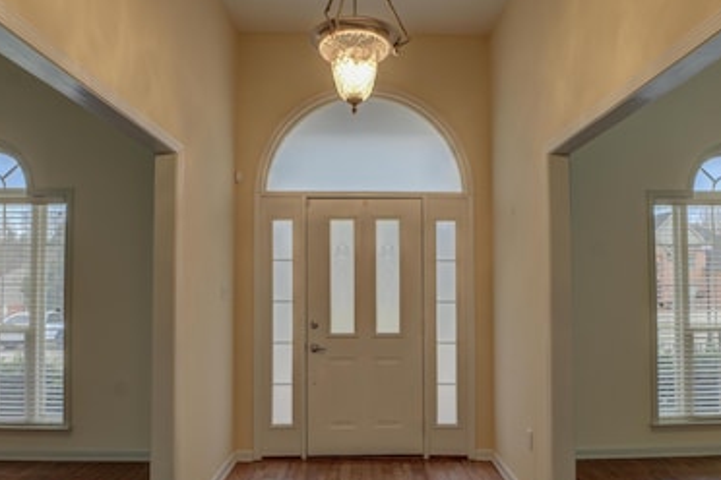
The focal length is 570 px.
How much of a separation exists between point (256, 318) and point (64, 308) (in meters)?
1.51

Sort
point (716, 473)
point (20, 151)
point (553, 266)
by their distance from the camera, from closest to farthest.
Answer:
point (553, 266)
point (716, 473)
point (20, 151)

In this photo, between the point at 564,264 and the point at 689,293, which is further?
the point at 689,293

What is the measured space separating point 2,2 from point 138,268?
3091 millimetres

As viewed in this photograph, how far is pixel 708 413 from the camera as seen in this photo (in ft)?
14.5

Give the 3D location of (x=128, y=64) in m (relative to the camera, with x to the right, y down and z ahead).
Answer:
(-1.01, -0.76, 2.58)

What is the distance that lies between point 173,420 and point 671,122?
432 centimetres

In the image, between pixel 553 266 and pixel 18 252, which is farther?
pixel 18 252

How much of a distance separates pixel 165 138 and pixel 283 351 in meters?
2.12

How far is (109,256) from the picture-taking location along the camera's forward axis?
4557mm

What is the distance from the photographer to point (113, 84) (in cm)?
241

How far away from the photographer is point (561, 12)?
3046 mm

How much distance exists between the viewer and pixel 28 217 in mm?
4611

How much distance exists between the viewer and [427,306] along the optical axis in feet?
14.8

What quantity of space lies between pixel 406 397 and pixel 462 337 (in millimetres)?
652

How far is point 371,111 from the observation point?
4.68 metres

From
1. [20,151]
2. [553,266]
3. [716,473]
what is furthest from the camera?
[20,151]

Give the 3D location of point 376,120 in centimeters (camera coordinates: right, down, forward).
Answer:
(14, -95, 469)

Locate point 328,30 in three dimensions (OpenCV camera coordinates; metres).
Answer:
(-0.13, -0.91, 2.55)

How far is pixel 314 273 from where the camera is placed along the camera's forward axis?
4544 mm

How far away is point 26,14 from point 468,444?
389 cm

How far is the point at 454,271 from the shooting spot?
4.53m
